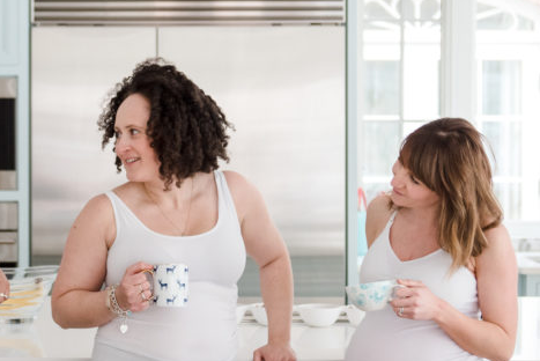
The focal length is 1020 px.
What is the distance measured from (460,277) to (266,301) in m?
0.40

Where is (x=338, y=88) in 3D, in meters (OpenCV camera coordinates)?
(0.25, -0.35, 3.85)

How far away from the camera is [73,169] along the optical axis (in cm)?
378

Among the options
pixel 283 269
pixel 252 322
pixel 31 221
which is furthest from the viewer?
pixel 31 221

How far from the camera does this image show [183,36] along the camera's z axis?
381cm

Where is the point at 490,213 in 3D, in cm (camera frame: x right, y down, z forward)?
(41, 6, 196)

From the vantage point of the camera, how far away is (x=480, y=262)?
1946 millimetres

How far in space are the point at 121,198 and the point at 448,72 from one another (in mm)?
2969

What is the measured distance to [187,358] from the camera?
186 cm

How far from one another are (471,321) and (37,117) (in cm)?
229

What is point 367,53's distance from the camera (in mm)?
4643

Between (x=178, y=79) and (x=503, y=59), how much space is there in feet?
10.0

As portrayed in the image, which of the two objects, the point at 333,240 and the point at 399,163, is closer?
the point at 399,163

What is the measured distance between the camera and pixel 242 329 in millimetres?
2428

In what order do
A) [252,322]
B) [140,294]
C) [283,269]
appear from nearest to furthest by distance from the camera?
1. [140,294]
2. [283,269]
3. [252,322]

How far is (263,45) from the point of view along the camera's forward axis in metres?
3.83

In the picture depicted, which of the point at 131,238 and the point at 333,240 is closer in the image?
the point at 131,238

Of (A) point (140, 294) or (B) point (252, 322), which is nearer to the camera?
(A) point (140, 294)

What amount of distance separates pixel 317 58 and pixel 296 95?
0.16m

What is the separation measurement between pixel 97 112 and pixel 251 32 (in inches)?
25.7

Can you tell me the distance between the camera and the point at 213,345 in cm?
188

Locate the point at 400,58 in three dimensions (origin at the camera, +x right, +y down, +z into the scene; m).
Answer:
(0.58, -0.55, 4.64)

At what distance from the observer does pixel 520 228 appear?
15.4ft
